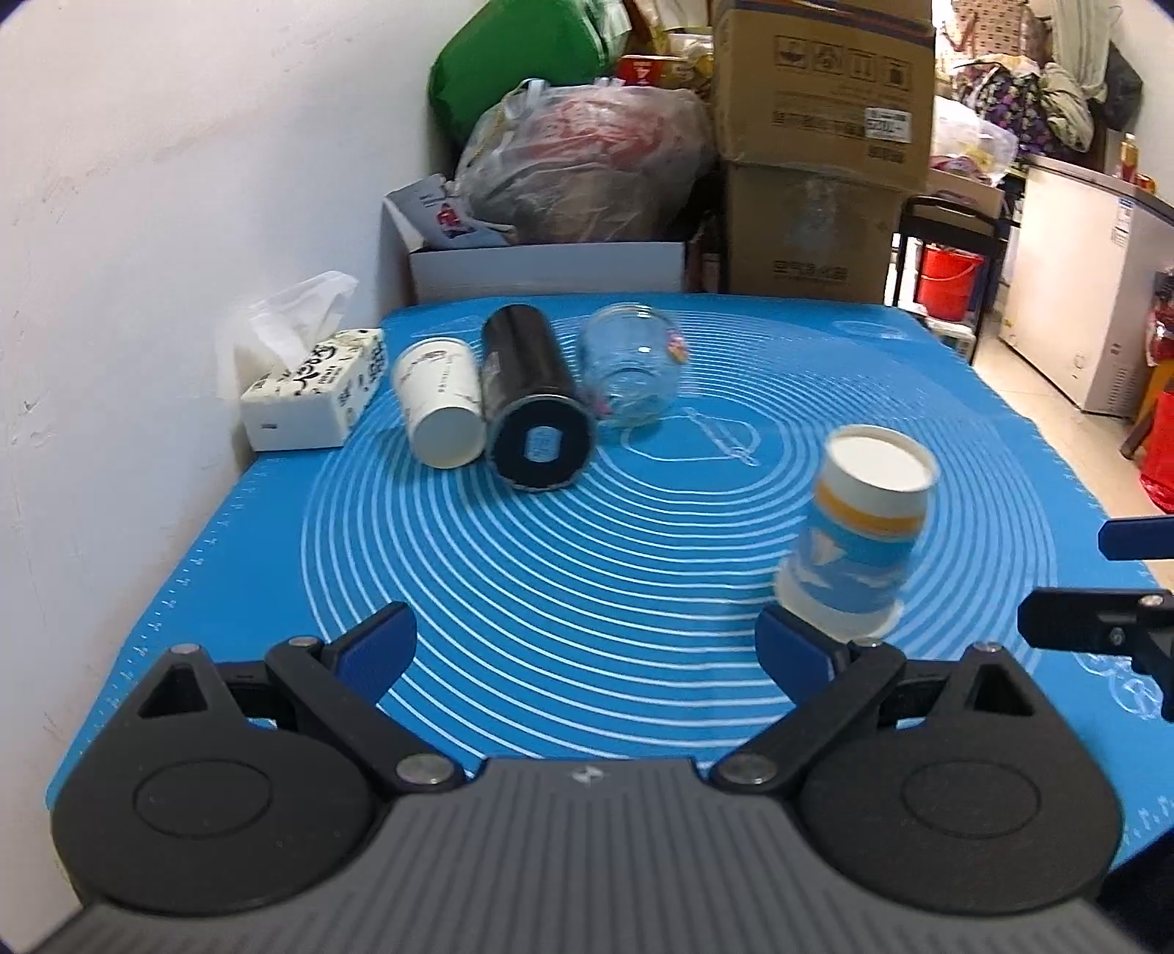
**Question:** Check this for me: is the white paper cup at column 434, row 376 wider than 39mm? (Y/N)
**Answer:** Y

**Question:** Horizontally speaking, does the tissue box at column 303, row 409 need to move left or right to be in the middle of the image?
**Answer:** right

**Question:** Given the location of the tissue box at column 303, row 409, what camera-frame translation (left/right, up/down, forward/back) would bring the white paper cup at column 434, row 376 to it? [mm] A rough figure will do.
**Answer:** left: 111mm, down: 16mm, forward: 18mm

